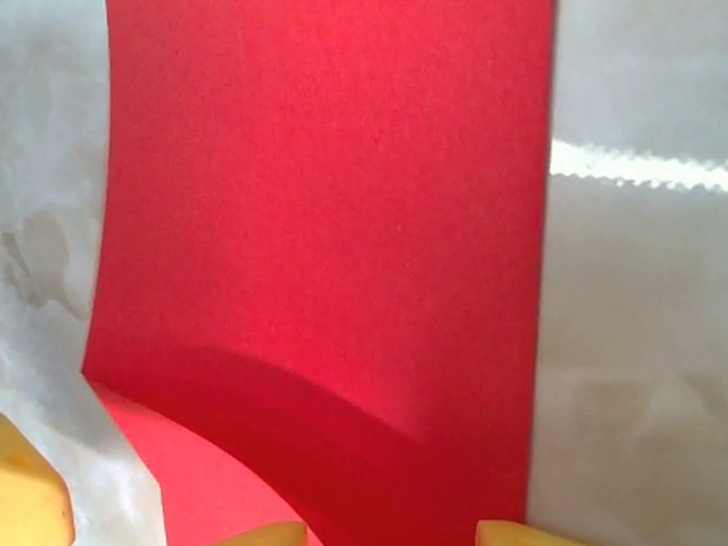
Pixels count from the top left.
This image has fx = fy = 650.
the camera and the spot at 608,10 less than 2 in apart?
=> Nope
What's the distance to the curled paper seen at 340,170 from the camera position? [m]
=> 0.097 m
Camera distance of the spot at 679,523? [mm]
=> 72 mm
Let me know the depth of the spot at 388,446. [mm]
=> 98 mm
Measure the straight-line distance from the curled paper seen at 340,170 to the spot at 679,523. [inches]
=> 2.5 in
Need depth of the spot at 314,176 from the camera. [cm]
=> 10.1 cm
